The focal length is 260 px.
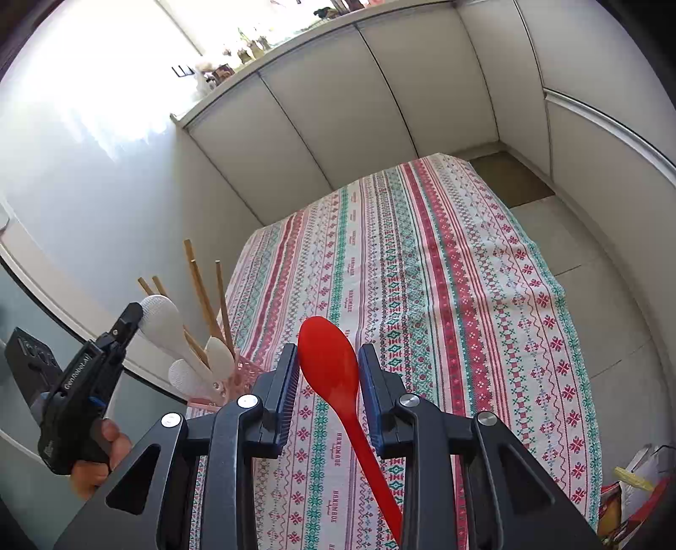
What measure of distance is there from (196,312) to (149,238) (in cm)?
27.7

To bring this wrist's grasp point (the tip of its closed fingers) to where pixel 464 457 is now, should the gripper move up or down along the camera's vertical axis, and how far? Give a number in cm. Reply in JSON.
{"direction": "down", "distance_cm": 1.9}

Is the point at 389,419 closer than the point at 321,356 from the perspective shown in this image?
Yes

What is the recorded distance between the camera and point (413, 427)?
6.7 centimetres

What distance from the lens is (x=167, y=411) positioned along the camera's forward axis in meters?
0.45

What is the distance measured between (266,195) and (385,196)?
76.7 cm

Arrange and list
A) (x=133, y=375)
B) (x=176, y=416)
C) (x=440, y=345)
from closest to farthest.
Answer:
1. (x=176, y=416)
2. (x=440, y=345)
3. (x=133, y=375)

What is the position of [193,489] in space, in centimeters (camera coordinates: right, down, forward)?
(-4.3, 6.3, 5.3)

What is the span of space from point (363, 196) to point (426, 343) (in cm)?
37.5

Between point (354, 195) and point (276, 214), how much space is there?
2.365 feet

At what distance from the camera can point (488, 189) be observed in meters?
0.39

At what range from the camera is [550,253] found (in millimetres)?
542

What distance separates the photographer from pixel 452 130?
829mm

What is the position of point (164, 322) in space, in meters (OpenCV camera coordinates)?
(-0.161, 0.035, 0.213)

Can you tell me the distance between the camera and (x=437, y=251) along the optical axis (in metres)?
0.36

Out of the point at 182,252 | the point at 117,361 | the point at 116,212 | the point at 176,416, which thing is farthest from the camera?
the point at 182,252

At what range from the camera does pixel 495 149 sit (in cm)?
87.4

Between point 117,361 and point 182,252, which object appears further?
point 182,252

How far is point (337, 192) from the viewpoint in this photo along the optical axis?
607mm

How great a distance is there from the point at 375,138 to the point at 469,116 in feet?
1.35

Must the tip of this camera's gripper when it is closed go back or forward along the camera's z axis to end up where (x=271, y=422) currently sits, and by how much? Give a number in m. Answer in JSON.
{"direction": "back", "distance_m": 0.057}

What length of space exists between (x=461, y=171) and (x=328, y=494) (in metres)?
0.57

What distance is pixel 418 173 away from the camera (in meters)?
0.50

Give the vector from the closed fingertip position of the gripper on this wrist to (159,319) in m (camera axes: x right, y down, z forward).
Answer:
(-0.166, -0.005, 0.080)

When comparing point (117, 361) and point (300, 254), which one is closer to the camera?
point (117, 361)

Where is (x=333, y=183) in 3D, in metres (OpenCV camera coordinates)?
(0.015, -0.444, 1.066)

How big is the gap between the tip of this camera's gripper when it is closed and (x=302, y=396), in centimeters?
21.9
